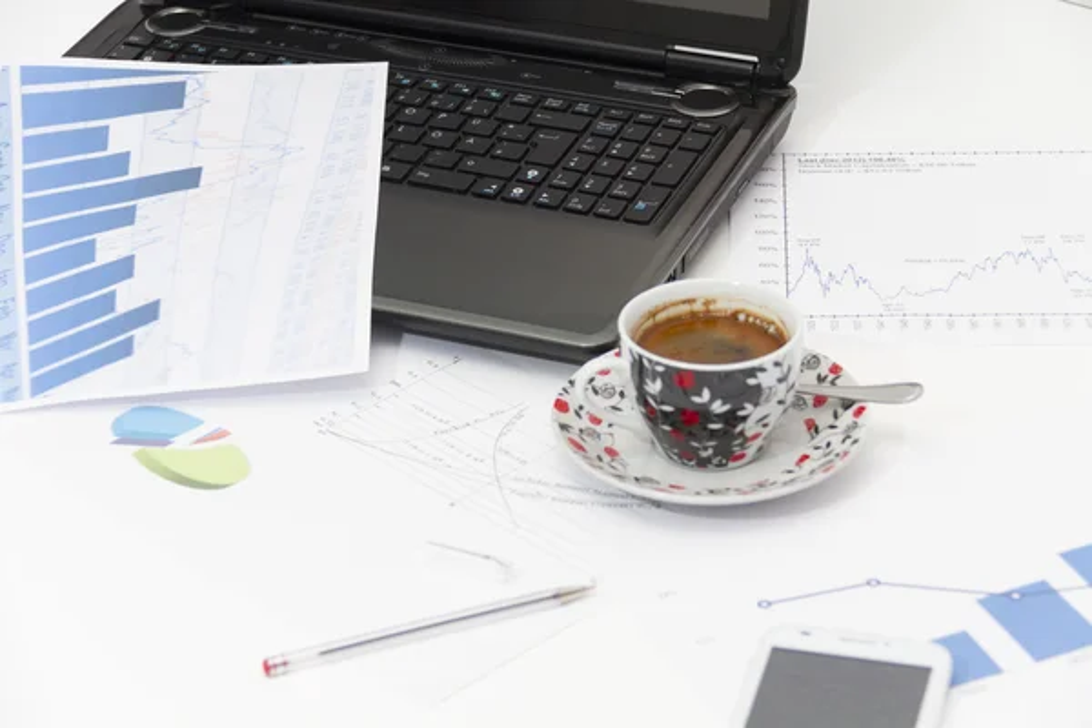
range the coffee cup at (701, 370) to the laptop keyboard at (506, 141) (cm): 27.7
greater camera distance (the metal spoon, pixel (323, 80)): pixel (323, 80)
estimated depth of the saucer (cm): 100.8
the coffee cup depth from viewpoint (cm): 98.5
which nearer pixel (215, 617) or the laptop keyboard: pixel (215, 617)
